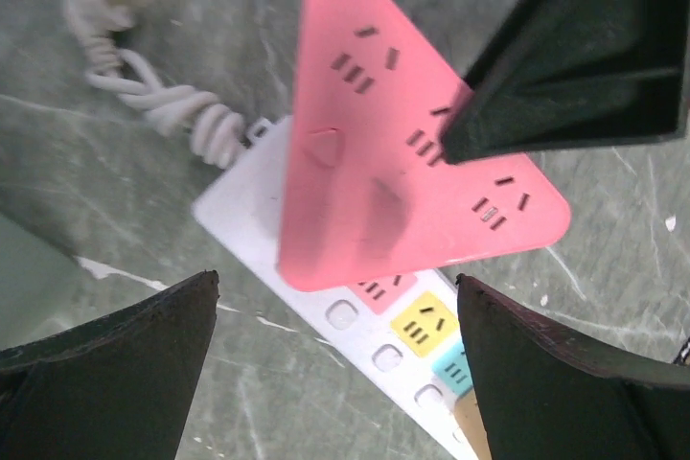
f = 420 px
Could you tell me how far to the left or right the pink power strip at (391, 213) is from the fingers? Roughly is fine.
Right by 23 mm.

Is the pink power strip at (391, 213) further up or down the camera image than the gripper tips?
Up.

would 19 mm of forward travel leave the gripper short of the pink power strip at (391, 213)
Yes.

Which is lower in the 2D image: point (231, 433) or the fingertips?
Point (231, 433).

